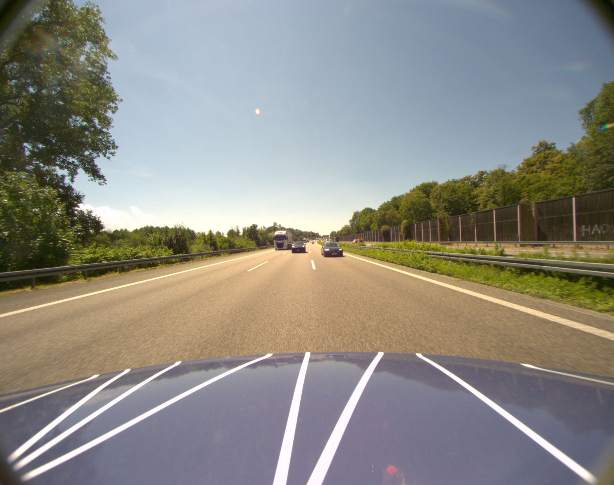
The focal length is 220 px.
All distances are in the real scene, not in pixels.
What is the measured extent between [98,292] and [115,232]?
42.4 feet

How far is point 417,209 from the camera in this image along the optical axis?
56.0 metres

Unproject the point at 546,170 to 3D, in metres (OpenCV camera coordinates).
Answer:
(41.33, -12.85, 37.35)

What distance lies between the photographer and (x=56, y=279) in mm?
11101

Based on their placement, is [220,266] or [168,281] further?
[220,266]

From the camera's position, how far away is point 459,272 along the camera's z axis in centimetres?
878

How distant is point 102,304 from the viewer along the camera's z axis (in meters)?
6.40

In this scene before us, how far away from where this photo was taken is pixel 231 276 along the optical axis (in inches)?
432

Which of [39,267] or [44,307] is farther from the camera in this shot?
[39,267]

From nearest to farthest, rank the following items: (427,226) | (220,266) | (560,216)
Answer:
(220,266), (560,216), (427,226)

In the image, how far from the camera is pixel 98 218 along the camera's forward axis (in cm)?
3088

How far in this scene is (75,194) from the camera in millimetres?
27365

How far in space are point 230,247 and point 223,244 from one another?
1102 mm

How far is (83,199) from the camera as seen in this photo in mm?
27708

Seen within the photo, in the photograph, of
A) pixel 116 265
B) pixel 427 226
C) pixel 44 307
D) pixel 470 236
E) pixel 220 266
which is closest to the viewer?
pixel 44 307

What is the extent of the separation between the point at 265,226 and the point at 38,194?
194ft

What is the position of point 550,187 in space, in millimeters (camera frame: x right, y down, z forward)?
(34293, -8073, 30516)

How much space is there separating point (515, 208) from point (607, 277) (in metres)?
29.8

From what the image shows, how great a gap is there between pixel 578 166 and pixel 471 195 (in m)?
31.4

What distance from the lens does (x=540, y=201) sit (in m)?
25.4

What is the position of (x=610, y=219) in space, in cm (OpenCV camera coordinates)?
(2698, -227, 1926)

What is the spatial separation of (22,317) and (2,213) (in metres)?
7.82
